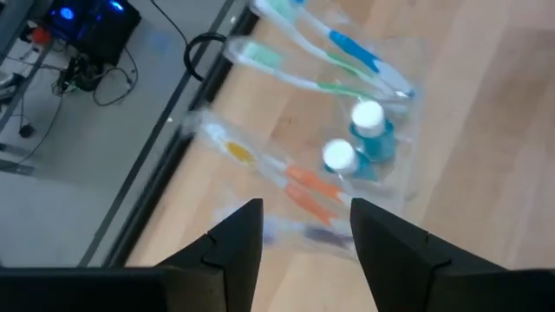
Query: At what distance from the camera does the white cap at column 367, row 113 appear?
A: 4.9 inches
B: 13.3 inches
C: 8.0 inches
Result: C
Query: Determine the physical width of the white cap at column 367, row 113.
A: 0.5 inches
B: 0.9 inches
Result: B
